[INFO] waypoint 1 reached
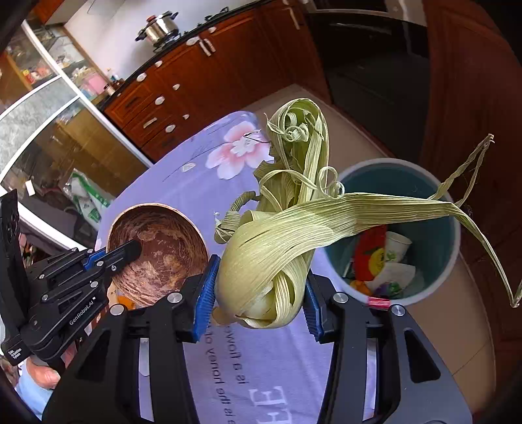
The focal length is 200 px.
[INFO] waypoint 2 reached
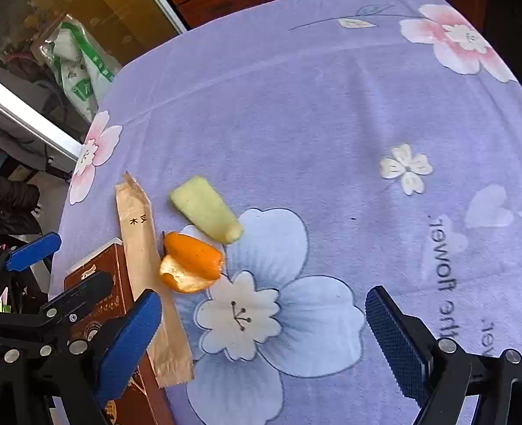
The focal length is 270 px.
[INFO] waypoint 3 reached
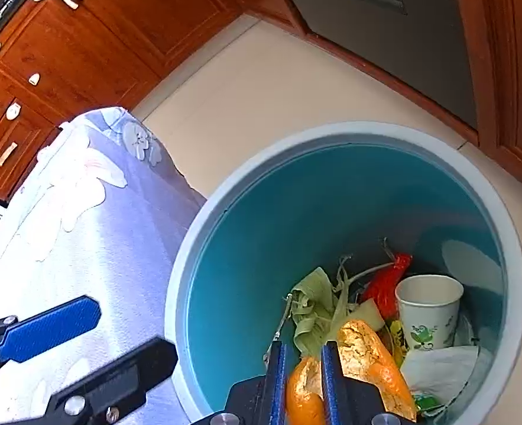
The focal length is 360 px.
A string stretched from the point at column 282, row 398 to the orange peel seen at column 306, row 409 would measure 2.5 centimetres.
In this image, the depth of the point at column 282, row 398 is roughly 8.8 centimetres.
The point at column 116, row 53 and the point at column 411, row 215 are 128.3 centimetres apart.
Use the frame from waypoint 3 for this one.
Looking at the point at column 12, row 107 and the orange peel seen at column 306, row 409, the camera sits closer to the orange peel seen at column 306, row 409.
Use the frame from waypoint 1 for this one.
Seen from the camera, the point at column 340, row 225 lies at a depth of 8.9 centimetres.
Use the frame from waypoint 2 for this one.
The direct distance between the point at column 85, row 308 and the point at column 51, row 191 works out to 166.7 centimetres.
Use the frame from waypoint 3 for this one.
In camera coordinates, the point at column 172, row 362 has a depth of 12.6 centimetres.
